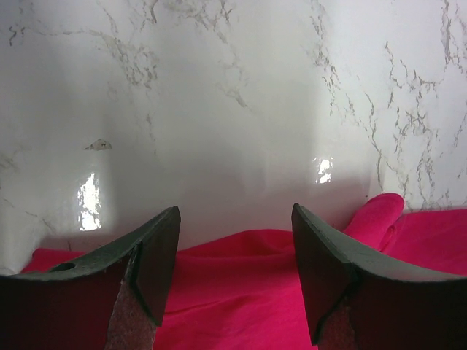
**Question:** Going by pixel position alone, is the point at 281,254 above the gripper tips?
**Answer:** No.

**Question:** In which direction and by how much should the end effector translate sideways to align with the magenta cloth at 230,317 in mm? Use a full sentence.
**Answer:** For the fingers to line up with the magenta cloth at 230,317, the hand should shift 3 millimeters left.

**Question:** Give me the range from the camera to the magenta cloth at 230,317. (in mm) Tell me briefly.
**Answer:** The depth of the magenta cloth at 230,317 is 183 millimeters.

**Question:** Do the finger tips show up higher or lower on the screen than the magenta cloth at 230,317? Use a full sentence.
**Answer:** In the 2D image, the finger tips appear higher than the magenta cloth at 230,317.

